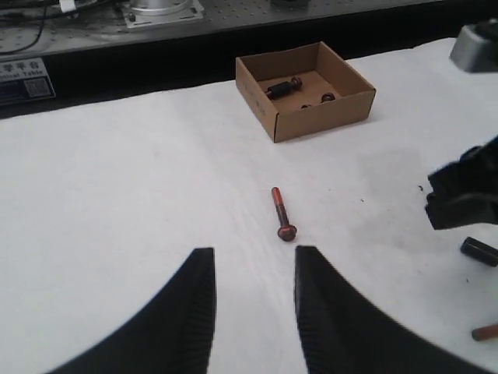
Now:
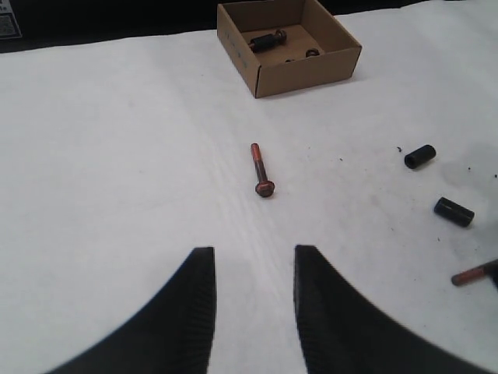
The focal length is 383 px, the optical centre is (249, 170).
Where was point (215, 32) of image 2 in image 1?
[233, 82]
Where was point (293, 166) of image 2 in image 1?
[314, 209]
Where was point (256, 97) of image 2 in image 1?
[275, 141]
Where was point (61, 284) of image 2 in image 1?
[92, 334]
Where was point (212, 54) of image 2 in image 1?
[232, 103]
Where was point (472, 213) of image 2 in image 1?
out of view
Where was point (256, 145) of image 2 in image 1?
[277, 189]
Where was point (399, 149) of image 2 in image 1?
[421, 188]
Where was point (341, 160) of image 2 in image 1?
[362, 201]
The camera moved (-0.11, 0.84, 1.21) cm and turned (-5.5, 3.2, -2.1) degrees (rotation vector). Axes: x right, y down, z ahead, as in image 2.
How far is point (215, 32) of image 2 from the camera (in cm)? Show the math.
Match in image 1: (233, 82)
Lens distortion: small
With the camera's turn undone = (233, 82) rotated by (5.5, -3.2, 2.1) degrees = (215, 41)
Disparity in y = 41 − 32 = 9 px, too small to triangulate
Estimated depth ≈ 58.5 cm
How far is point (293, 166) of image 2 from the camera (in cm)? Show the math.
Match in image 1: (314, 209)
Lens distortion: small
With the camera's turn undone = (314, 209) rotated by (5.5, -3.2, 2.1) degrees = (291, 174)
Disparity in y = 174 − 166 = 8 px, too small to triangulate
Estimated depth ≈ 42.6 cm
